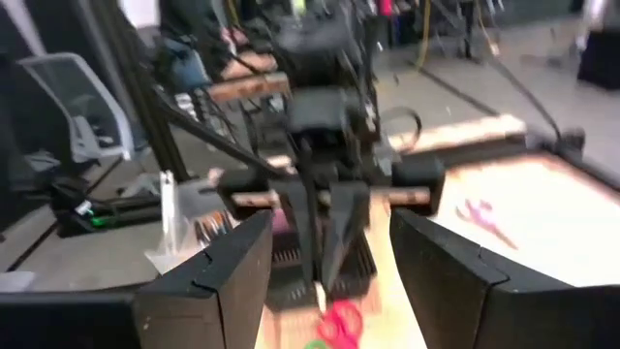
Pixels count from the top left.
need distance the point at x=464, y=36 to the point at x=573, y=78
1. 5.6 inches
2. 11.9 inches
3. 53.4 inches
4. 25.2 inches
3
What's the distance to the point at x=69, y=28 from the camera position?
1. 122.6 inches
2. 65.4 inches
1
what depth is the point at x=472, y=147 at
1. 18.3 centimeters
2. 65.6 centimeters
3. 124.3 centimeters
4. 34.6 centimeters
2
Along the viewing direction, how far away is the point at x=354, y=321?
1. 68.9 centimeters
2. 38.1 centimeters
2
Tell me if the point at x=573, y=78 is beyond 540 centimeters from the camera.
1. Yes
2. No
2
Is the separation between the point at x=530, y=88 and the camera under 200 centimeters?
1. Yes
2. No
2
